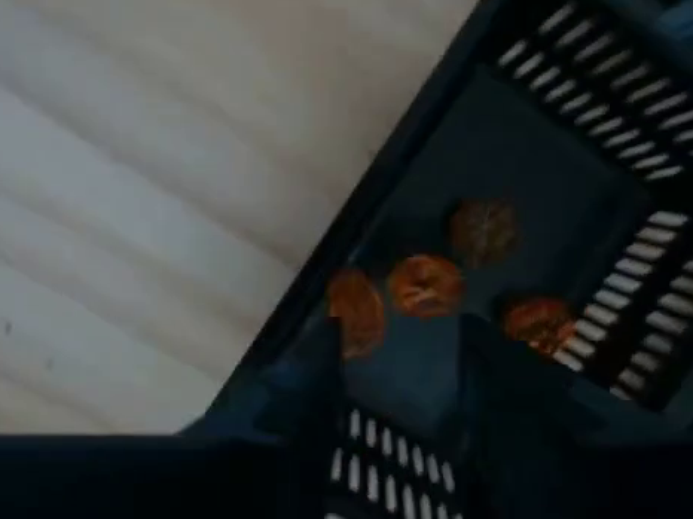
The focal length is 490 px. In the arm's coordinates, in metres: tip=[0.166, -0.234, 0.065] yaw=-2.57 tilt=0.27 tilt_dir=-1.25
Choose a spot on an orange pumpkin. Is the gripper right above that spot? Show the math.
Orange pumpkin: pixel (426, 281)
Going straight down, the gripper lands at: (369, 291)
Gap right in the picture ≈ 0.021 m
Gap up in the picture ≈ 0.002 m
Picture right, in the arm's axes = (cos(yaw), sin(yaw)) = (cos(-2.57), sin(-2.57)) = (-0.841, -0.541)
Picture up, in the arm's axes = (-sin(yaw), cos(yaw)) = (0.541, -0.841)
Move = gap right × picture right + gap up × picture up = 0.021 × (-0.841, -0.541) + 0.002 × (0.541, -0.841) = (-0.017, -0.013) m
New position = tip + move = (0.166, -0.234) + (-0.017, -0.013) = (0.149, -0.247) m
Distance to move = √((-0.017)² + (-0.013)²) = 0.021 m
Lined up (within 0.02 m)? 0.021 ≥ 0.02, so no
